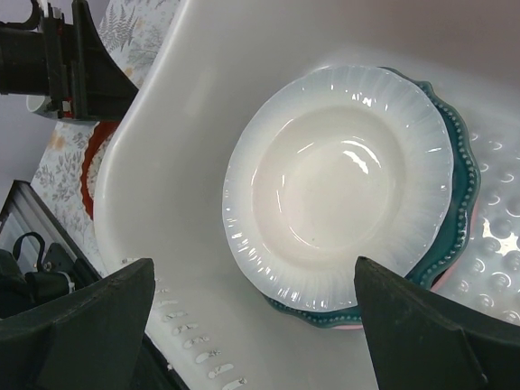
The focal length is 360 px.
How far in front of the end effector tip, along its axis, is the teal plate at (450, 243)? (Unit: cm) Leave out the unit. 5.2
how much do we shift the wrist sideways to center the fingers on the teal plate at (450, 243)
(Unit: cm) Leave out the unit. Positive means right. 12.4
